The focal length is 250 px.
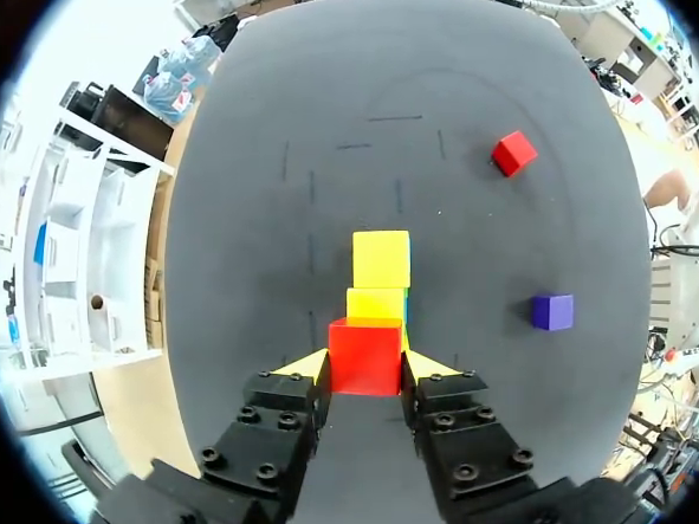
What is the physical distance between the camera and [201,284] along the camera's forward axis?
9.96 inches

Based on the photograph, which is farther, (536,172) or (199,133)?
(199,133)

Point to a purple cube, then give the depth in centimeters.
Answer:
(552,310), 15.7 centimeters

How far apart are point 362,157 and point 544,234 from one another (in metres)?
0.200

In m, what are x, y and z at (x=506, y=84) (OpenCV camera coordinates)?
(0.196, -0.227, 0.208)

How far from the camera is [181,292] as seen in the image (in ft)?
0.848

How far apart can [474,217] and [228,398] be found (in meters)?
0.328

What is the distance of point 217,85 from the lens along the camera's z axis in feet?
0.958

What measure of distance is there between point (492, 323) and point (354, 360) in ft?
0.527

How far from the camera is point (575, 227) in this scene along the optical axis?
0.183 m

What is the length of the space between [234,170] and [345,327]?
24.7cm

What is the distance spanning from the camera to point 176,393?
25.2 centimetres

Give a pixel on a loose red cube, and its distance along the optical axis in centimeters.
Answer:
(513, 153), 17.4 centimeters

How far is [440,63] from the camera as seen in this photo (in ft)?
0.741

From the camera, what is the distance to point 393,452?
199mm

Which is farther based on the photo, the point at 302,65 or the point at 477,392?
the point at 302,65

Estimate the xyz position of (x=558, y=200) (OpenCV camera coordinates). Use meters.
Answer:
(0.221, -0.065, 0.189)

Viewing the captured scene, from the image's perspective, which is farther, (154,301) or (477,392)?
(154,301)

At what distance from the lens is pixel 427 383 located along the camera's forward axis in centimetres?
7.4
